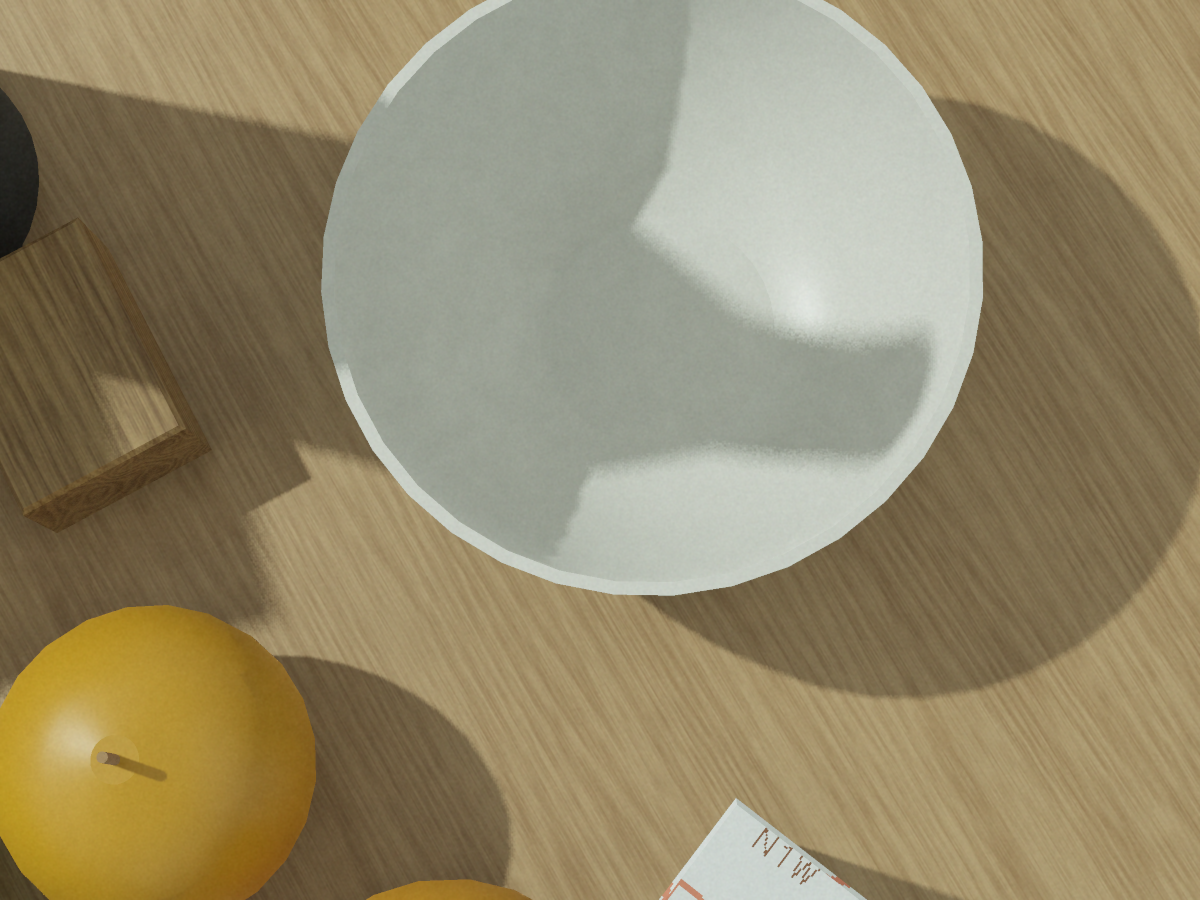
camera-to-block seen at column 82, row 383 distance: 546 mm.
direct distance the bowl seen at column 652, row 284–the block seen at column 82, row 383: 145 mm.
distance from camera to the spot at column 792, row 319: 567 mm.
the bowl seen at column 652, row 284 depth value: 572 mm.
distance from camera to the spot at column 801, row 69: 544 mm.
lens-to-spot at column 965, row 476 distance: 563 mm.
